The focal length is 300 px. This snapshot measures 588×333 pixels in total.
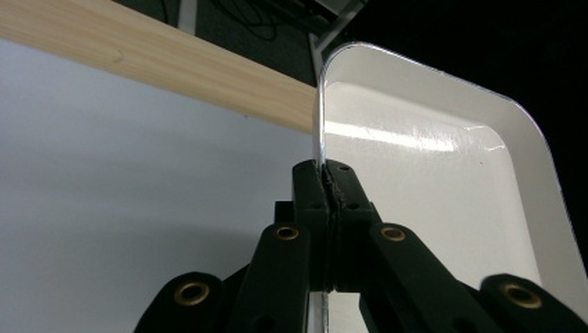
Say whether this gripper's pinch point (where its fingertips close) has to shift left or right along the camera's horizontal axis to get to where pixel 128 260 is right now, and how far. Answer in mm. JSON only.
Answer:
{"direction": "left", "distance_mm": 102}

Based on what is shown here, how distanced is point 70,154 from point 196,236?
0.286 ft

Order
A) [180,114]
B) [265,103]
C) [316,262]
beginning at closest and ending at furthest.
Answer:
[316,262] → [180,114] → [265,103]

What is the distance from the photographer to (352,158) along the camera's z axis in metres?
0.135

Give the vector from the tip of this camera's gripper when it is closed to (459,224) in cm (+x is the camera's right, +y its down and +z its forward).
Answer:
(7.4, 2.2, 3.8)

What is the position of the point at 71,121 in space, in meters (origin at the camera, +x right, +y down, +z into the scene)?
(-0.135, -0.028, 0.181)

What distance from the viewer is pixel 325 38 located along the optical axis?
5.439ft

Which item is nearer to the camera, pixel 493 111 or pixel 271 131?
pixel 493 111

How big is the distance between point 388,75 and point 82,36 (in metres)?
0.227

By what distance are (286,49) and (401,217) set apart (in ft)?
5.282

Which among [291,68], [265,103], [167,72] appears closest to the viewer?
[167,72]

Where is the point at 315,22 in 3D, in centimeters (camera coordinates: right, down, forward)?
(13.7, -92.6, 193.1)

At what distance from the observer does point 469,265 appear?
14.5 centimetres

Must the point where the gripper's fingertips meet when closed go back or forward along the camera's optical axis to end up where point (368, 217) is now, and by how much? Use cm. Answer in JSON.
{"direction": "back", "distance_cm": 3.8}

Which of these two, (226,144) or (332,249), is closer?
(332,249)

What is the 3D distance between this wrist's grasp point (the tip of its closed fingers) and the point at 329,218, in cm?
3.5

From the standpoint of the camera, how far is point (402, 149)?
0.155 m

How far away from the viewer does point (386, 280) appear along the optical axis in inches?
2.41

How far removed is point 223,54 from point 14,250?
24.4cm

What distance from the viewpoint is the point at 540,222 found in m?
0.165

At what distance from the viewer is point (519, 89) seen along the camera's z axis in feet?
3.855

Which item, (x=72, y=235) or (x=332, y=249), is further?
(x=72, y=235)

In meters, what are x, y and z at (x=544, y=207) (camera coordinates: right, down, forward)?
(0.138, 0.022, 0.165)

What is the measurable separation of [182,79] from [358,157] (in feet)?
0.654

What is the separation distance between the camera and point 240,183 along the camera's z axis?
23.4cm

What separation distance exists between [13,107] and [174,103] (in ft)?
0.301

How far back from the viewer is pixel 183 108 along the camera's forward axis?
0.233 metres
